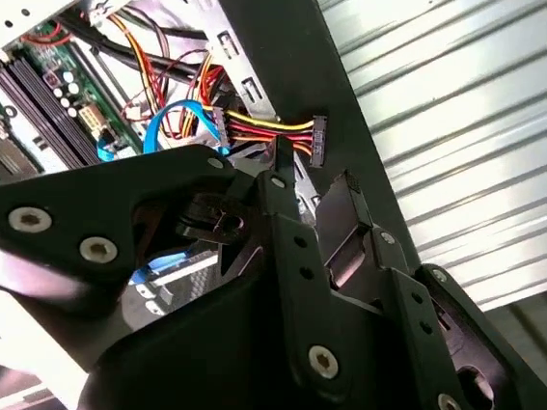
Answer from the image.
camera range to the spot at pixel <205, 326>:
70 mm
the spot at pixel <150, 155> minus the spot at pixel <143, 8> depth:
-207 mm
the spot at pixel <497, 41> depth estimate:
321 mm
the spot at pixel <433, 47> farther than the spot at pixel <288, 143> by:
173 mm
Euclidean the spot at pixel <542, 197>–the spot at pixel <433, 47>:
212 mm
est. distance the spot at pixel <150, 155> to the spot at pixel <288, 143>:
65 mm
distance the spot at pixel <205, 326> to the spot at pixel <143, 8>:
314 mm
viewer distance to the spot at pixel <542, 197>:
400 mm
